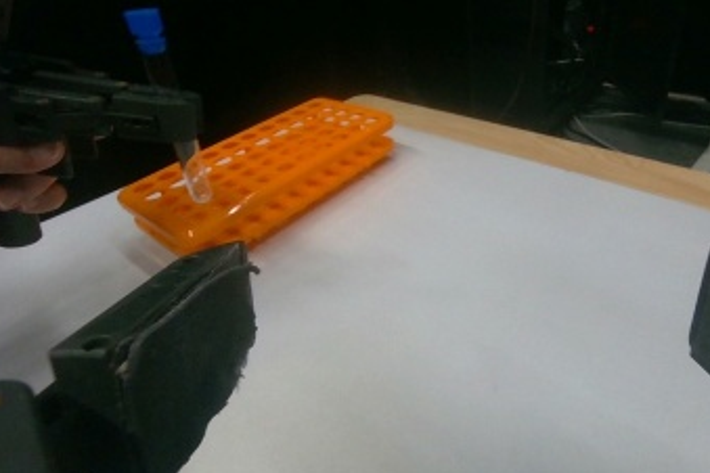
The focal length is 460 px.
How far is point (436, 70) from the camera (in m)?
1.60
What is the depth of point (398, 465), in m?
0.23
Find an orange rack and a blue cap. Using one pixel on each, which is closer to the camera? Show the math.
Orange rack: at (287, 162), depth ≈ 41.2 cm
Blue cap: at (143, 19), depth ≈ 23.8 cm
Depths: 23.8 < 41.2
Closer: blue cap
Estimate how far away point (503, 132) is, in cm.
56.7
